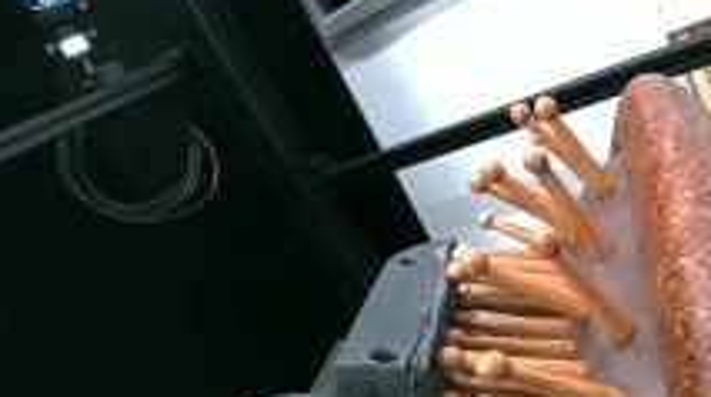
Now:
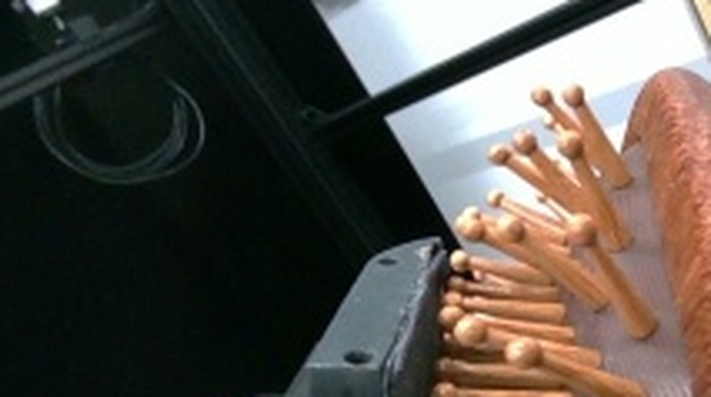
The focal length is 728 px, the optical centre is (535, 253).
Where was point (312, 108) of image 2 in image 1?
[323, 157]
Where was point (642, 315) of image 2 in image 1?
moved
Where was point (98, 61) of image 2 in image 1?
[122, 104]
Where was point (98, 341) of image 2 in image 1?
[101, 374]
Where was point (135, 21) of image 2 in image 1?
[160, 67]
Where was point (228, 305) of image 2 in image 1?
[229, 342]
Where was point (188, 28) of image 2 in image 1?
[210, 76]
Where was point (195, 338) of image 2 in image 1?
[194, 374]
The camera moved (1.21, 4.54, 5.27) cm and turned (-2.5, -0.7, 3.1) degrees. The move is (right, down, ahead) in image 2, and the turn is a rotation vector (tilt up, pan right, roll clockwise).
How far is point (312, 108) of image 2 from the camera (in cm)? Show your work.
Match in image 1: (323, 157)
Lens distortion: small
With the camera's turn undone = (323, 157) rotated by (2.5, 0.7, -3.1) degrees = (326, 136)
Shift in y = 136 − 108 = 28 px
Pixels from centre = 136 − 253 = -117 px
Depth = (focal length × move down − pixels from centre × move ahead) ÷ shift = (728 × 4.54 − (-117) × 5.27) ÷ 28 = (3305.12 − (-616.59)) ÷ 28 = 3921.71 ÷ 28 = 140.1 cm
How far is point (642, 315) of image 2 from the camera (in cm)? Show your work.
Match in image 1: it moved, so can't triangulate
Estimated depth ≈ 8.8 cm
